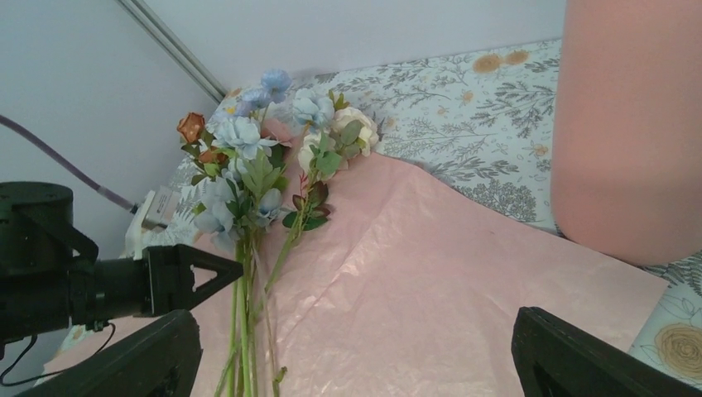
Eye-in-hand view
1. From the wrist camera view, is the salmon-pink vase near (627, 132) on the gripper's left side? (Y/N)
N
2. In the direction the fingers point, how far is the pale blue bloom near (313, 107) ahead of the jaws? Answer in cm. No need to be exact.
40 centimeters
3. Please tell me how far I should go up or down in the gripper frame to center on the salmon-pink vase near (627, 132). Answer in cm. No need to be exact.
2 centimeters up
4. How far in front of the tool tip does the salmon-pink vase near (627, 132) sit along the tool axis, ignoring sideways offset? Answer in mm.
132 millimeters
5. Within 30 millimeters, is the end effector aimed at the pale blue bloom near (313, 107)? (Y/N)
N
